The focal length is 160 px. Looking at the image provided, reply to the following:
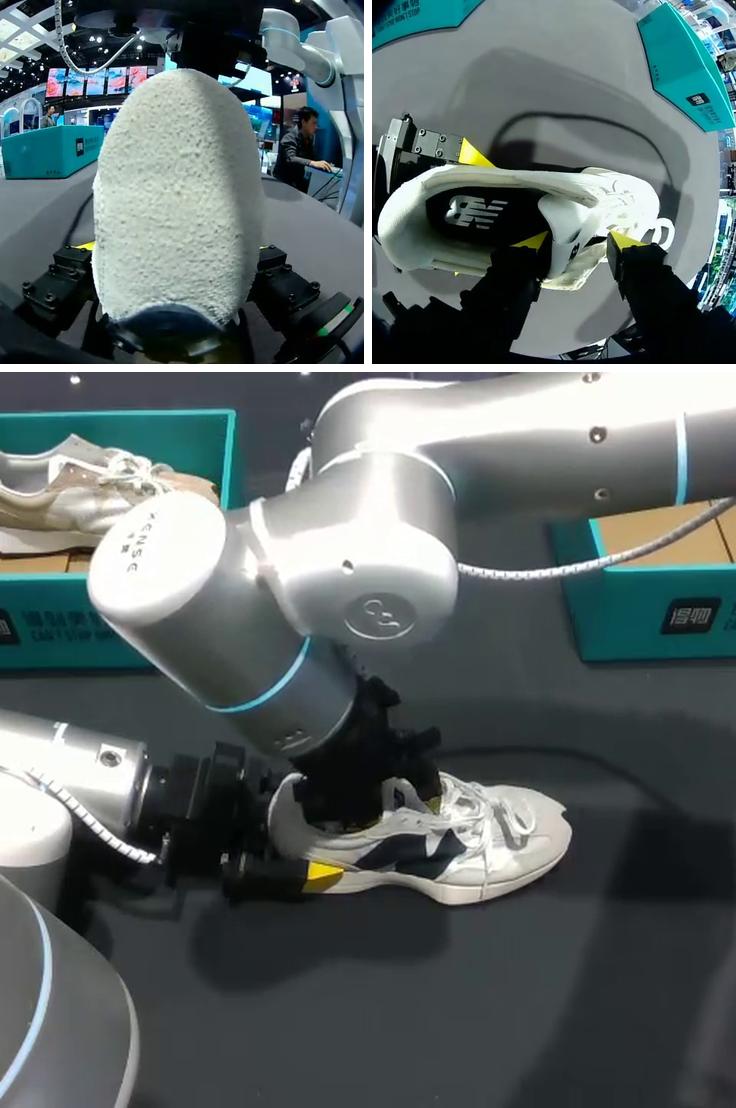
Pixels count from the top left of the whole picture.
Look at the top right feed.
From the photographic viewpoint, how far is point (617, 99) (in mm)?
226

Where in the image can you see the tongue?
(565, 227)

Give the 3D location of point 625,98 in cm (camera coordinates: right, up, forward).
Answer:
(12.1, 14.7, 23.3)

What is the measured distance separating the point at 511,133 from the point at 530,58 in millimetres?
118

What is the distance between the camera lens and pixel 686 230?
12.54 inches

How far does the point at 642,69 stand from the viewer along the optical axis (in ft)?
0.823

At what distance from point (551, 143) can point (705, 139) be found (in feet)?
1.886

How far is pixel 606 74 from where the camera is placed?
8.62 inches

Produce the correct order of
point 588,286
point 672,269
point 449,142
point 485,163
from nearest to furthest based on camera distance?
point 449,142 → point 485,163 → point 588,286 → point 672,269

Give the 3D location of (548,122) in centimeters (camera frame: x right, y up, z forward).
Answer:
(-0.9, 7.4, 19.2)

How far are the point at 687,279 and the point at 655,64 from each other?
719 millimetres

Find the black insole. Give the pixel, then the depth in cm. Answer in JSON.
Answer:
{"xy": [478, 216], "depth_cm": 13.1}

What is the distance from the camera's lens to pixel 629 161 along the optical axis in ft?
0.773

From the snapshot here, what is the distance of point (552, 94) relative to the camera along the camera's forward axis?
192 millimetres

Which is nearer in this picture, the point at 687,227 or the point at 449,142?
the point at 449,142

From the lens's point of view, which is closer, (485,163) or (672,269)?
(485,163)

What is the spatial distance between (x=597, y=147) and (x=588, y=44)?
0.201 meters

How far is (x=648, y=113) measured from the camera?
25.2cm

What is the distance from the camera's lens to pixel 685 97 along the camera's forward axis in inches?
9.44
